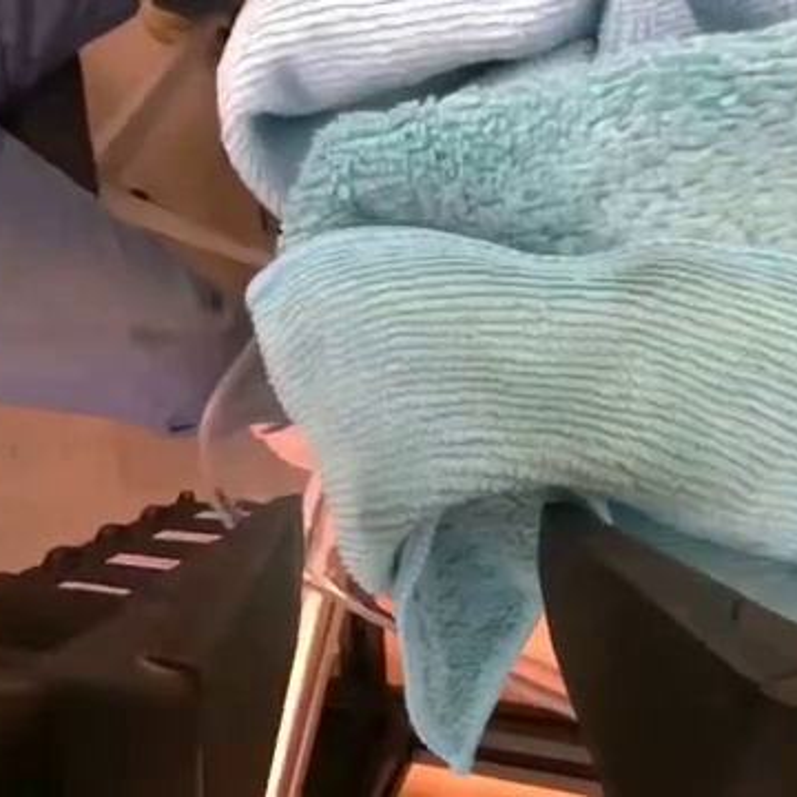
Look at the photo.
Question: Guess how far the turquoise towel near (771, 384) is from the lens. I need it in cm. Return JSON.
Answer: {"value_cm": 9.9}

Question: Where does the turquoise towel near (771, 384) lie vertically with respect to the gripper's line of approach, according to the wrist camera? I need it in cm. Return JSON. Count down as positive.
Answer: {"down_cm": -2.3}

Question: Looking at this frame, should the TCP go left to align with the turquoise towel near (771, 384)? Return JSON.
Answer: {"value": false}

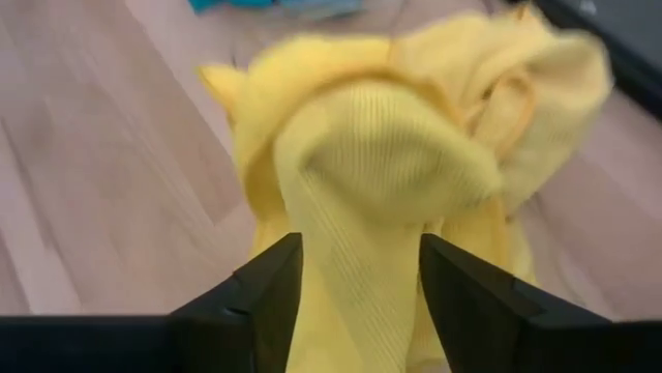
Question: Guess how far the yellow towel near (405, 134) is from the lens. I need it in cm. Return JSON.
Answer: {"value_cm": 13.2}

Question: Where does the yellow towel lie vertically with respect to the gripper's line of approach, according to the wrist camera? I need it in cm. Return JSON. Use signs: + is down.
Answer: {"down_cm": -2.9}

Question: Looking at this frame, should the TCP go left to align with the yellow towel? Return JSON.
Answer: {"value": false}

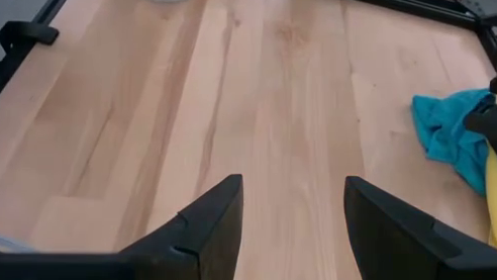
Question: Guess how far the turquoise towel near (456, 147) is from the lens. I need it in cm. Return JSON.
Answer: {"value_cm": 43.1}

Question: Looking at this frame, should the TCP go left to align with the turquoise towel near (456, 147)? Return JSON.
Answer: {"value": false}

